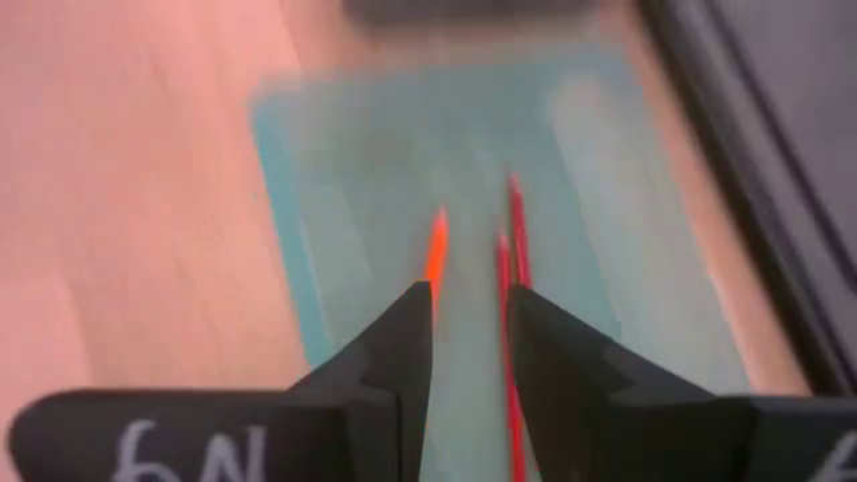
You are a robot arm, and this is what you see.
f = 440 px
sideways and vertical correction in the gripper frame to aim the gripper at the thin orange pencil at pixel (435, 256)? Left: 0.2 in, down: 1.6 in
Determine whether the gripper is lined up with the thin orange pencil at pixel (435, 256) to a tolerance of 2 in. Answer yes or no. Yes
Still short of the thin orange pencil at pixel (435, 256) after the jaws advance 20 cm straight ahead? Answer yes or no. No
